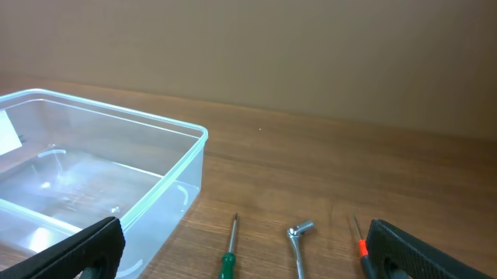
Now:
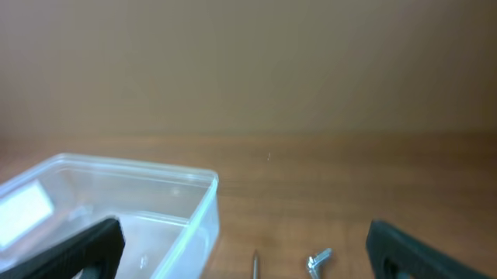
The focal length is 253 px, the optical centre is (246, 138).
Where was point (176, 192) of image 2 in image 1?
[161, 141]
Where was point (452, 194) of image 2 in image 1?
[435, 188]
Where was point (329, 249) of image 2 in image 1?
[311, 221]
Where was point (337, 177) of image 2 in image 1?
[326, 157]
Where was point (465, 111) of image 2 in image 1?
[458, 114]
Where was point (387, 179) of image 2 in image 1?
[375, 166]
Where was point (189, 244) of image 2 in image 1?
[168, 192]
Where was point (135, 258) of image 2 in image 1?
[106, 205]
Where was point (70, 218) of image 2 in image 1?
[38, 157]
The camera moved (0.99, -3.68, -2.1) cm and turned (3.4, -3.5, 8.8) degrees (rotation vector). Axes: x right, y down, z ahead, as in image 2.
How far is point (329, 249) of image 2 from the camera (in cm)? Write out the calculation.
Match in image 1: (311, 221)
Lens distortion: small
With the camera's turn undone = (311, 221) rotated by (-3.4, 3.5, -8.8) degrees = (343, 227)
Shift in y = 227 - 249 = -22 px
Pixels from centre = 227 - 138 = 89 px
Depth = (focal length * move down - pixels from centre * move ahead) / shift = (253 * (-3.68) - 89 * (-2.1)) / (-22) = (-931.04 - (-186.9)) / (-22) = -744.14 / (-22) = 33.8 cm
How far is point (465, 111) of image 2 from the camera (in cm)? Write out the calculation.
Match in image 1: (458, 114)
Lens distortion: small
With the camera's turn undone = (458, 114) rotated by (-3.4, 3.5, -8.8) degrees = (478, 93)
Shift in y = 93 - 111 = -18 px
Pixels from centre = 93 - 138 = -45 px
Depth = (focal length * move down - pixels from centre * move ahead) / shift = (253 * (-3.68) - (-45) * (-2.1)) / (-18) = (-931.04 - 94.5) / (-18) = -1025.54 / (-18) = 57.0 cm
